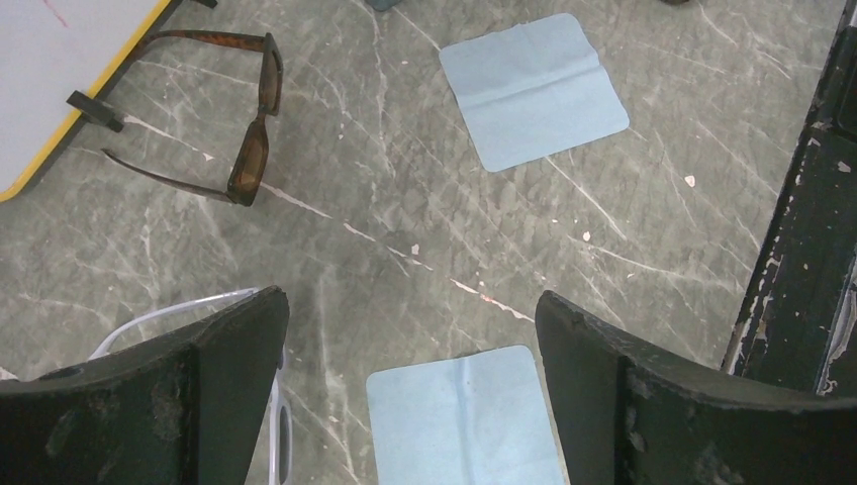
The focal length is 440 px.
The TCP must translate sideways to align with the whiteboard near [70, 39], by 288 millimeters left.
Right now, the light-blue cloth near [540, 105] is 300 millimeters from the gripper tips.
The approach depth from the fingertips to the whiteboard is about 269 millimeters.
